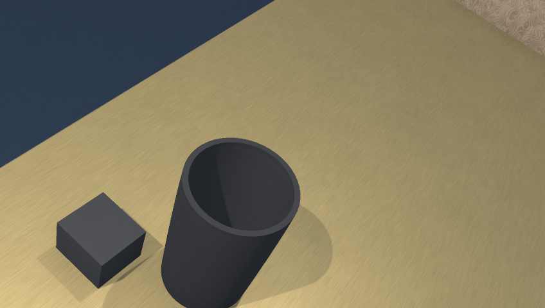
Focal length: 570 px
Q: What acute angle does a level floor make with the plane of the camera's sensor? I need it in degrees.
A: 44
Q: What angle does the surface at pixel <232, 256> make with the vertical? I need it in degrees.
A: 2
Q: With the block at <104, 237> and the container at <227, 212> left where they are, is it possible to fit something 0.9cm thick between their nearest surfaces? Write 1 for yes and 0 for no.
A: 1
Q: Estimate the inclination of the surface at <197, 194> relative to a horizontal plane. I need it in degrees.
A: 88
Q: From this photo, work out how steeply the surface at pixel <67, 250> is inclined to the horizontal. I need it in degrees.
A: 90
